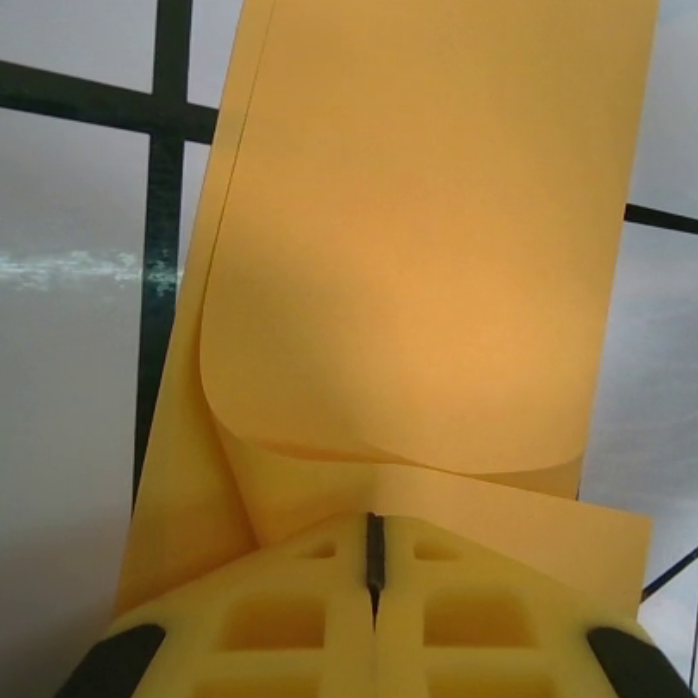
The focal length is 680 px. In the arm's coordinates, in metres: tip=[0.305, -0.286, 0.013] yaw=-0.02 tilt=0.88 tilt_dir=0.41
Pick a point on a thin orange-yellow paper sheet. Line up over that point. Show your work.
Thin orange-yellow paper sheet: at (386, 342)
Going straight down, the gripper lands at: (353, 540)
Error right in the image ~ 0.006 m
Error up in the image ~ 0.028 m
Image right, in the arm's axes = (cos(yaw), sin(yaw)) = (cos(-0.02), sin(-0.02)) = (1.000, -0.020)
Image up, in the arm's axes = (-sin(yaw), cos(yaw)) = (0.020, 1.000)
Move = error right * image right + error up * image up = 0.006 * (1.000, -0.020) + 0.028 * (0.020, 1.000) = (0.007, 0.028) m
Target = tip + move = (0.305, -0.286) + (0.007, 0.028) = (0.312, -0.258) m
Length of the move = sqrt(0.007**2 + 0.028**2) = 0.029 m
Lined up already (within 0.02 m)? 0.029 >= 0.02, so no
